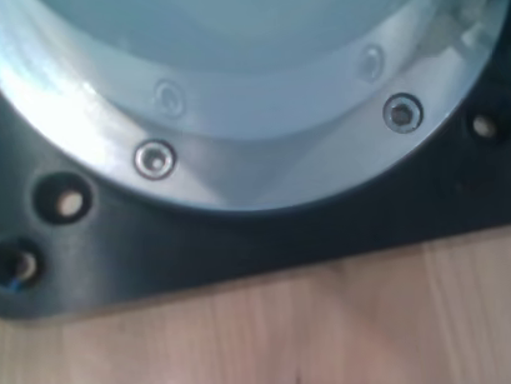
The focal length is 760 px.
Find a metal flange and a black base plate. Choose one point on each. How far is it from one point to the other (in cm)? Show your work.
Metal flange: at (248, 79), depth: about 10.2 cm
Black base plate: at (310, 240), depth: about 15.9 cm
Gap across the image: about 1.9 cm
Depth gap = 15.9 - 10.2 = 5.7 cm
Total distance = sqrt(gap across the image^2 + depth gap^2) = sqrt(1.9^2 + 5.7^2) = 6.0 cm
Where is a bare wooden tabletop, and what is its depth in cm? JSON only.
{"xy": [346, 354], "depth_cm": 17.4}
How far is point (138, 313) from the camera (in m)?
0.172
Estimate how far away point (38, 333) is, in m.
0.170
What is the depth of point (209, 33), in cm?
8.9
